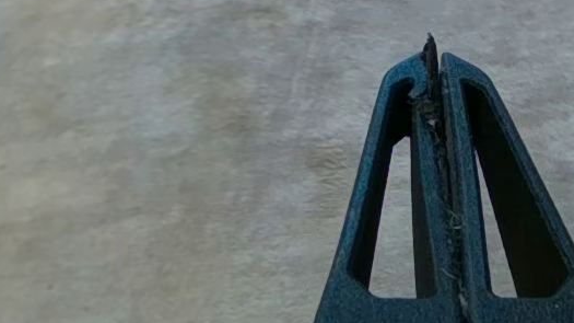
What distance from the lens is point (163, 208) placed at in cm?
83.0

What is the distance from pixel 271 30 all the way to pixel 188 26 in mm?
113

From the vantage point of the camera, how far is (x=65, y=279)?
2.672 feet

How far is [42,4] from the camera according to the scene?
3.334ft

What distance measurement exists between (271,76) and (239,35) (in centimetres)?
8.1

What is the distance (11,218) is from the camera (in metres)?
0.86

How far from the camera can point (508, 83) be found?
2.477 ft

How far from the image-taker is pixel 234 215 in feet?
2.65

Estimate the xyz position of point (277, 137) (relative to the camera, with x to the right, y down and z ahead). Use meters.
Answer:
(-0.010, -0.030, 0.843)

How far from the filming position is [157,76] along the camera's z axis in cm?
92.0

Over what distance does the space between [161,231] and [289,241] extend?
0.479 feet

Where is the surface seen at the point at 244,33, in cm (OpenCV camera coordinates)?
(-5.3, -16.7, 92.4)

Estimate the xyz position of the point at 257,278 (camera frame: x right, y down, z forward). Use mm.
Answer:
(-29, 122, 769)

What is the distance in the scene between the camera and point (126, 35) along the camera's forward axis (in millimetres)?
962

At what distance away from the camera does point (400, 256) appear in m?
0.69

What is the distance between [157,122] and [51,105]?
0.481 feet
